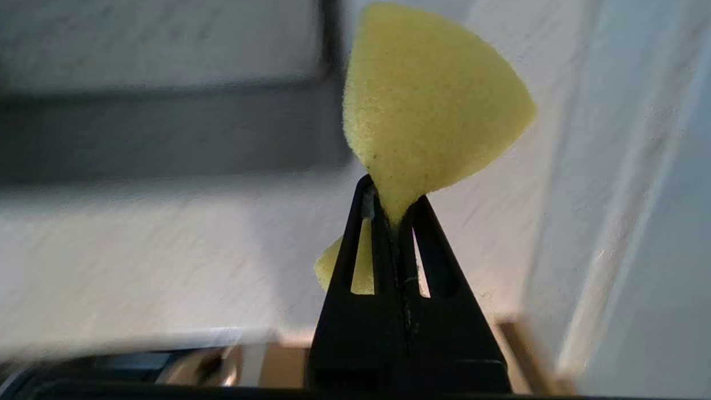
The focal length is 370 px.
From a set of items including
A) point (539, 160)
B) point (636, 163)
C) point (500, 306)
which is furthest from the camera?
point (500, 306)

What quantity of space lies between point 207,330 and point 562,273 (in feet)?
0.698

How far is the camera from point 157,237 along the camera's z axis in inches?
7.87

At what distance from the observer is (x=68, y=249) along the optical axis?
197 millimetres

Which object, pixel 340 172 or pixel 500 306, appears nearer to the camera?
pixel 340 172

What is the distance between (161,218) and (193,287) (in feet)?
0.154

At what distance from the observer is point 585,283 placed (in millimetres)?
197

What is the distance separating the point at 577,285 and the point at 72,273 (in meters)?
0.279

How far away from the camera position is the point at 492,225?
0.721ft

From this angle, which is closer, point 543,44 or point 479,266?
point 543,44

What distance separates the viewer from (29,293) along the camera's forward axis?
207 mm

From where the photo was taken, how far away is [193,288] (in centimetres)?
21.8

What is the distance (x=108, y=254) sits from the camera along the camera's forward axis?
7.92 inches

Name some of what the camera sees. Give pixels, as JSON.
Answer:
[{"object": "sponge", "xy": [431, 102]}]

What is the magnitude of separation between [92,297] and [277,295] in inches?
4.21

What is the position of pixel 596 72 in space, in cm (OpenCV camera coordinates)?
(10.1, -5.4, 15.3)

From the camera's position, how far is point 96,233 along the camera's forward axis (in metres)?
0.196

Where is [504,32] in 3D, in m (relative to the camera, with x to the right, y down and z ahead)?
(0.069, -0.078, 0.170)
